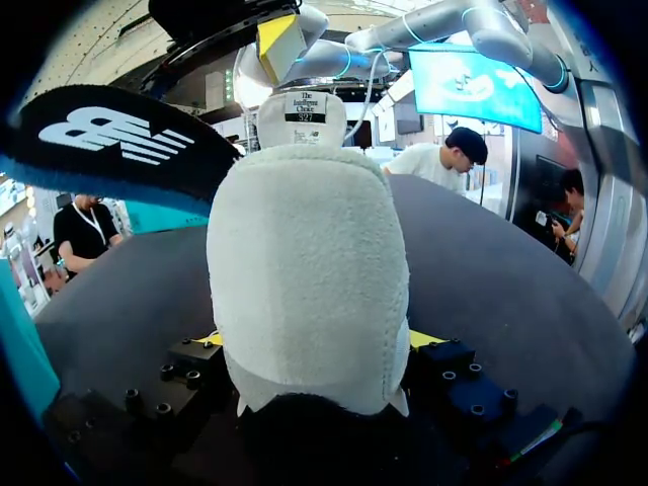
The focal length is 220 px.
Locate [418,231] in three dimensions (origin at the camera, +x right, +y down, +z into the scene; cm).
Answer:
(15.0, -2.6, 31.0)

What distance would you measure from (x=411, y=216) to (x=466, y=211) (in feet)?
0.52

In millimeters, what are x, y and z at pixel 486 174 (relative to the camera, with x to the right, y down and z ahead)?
(1928, -860, 1861)

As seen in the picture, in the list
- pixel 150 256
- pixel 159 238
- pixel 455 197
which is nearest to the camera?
pixel 150 256

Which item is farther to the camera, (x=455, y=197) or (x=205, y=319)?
(x=455, y=197)

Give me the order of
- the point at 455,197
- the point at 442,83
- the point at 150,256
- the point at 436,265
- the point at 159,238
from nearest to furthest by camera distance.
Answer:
1. the point at 436,265
2. the point at 150,256
3. the point at 159,238
4. the point at 455,197
5. the point at 442,83

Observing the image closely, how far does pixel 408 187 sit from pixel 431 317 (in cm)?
56.5

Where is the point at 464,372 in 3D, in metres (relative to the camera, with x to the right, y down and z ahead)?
(0.049, 0.043, 0.053)

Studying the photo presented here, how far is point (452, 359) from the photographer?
61mm

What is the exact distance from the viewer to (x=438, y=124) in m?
3.47

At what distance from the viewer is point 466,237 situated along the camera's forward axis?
27.9 cm

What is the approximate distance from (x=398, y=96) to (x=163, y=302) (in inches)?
265.36

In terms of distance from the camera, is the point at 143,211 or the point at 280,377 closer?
the point at 280,377

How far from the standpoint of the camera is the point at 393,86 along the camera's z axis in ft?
15.50

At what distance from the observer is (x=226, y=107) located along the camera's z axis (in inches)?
203.56

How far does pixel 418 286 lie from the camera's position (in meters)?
0.19

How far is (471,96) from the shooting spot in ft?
3.13

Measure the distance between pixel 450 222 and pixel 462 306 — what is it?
0.24m

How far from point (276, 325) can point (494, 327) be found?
177mm

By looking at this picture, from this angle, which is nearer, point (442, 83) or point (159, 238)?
point (159, 238)

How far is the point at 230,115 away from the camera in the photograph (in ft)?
17.49

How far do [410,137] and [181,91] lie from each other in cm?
708.7

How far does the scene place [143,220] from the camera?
40.2 centimetres
